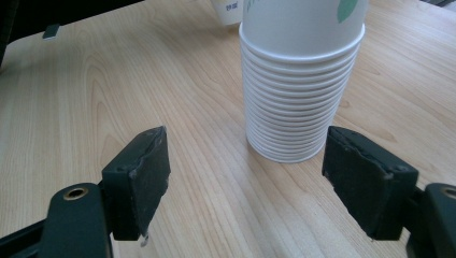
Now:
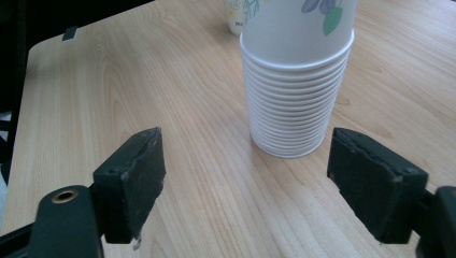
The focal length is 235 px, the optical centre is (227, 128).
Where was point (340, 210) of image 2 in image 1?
[347, 219]
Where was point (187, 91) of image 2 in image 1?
[178, 92]
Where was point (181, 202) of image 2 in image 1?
[170, 213]
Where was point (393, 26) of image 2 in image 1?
[387, 30]
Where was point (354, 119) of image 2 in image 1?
[355, 122]
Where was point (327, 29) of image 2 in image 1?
[341, 15]
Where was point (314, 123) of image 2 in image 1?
[318, 124]
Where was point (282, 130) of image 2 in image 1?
[283, 132]
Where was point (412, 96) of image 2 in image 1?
[412, 98]
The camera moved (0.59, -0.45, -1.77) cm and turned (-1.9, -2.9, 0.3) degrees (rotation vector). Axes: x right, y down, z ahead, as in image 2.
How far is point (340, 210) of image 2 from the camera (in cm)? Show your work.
Match in image 1: (347, 219)
Lens distortion: small
Corrected for the turn = (347, 219) rotated by (1.9, 2.9, -0.3) degrees = (361, 212)
Parallax in x = 361 - 340 = 21 px
Pixels from centre = 361 - 227 = 134 px
Depth = (focal length · move right - pixels from centre · move ahead) / parallax = (235 · 0.59 - 134 · (-1.77)) / 21 = (138.65 - (-237.18)) / 21 = 375.83 / 21 = 17.9 cm
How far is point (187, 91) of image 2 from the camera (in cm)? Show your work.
Match in image 1: (178, 92)
Lens distortion: small
Corrected for the turn = (178, 92) rotated by (1.9, 2.9, -0.3) degrees = (190, 85)
Parallax in y = 85 - 91 = -6 px, too small to triangulate
Depth ≈ 28.7 cm
